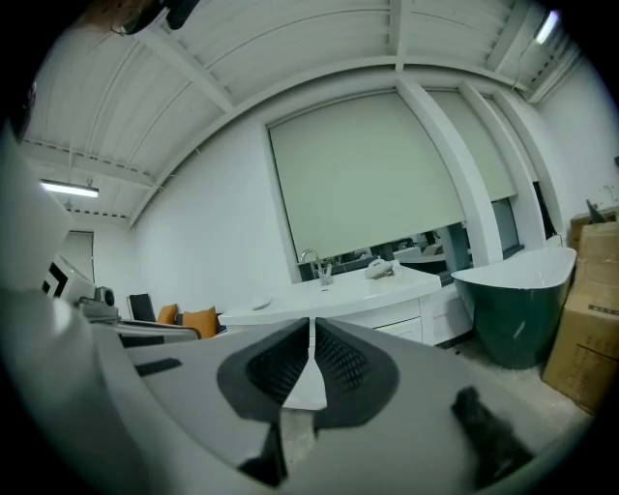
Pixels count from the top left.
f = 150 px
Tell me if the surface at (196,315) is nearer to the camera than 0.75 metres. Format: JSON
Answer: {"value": false}
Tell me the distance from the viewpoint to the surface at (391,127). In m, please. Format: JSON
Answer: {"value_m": 1.102}
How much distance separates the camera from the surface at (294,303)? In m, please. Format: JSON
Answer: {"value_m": 0.694}
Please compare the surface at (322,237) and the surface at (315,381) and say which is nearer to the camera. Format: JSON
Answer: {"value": "surface at (315,381)"}
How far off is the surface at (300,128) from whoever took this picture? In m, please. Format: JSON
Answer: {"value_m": 1.343}
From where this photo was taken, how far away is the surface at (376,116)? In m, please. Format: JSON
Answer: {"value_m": 1.137}
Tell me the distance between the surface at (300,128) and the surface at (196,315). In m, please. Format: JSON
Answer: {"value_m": 2.323}
